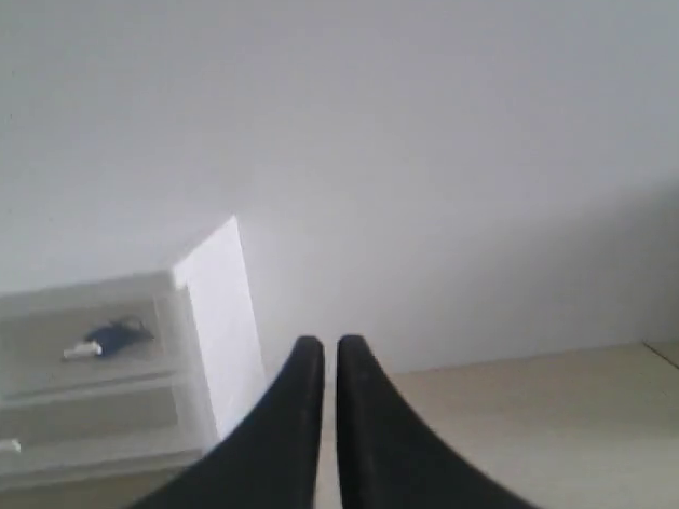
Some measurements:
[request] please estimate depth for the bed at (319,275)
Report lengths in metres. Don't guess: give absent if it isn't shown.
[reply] absent
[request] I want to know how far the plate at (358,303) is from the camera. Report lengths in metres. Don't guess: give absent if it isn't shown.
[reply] absent
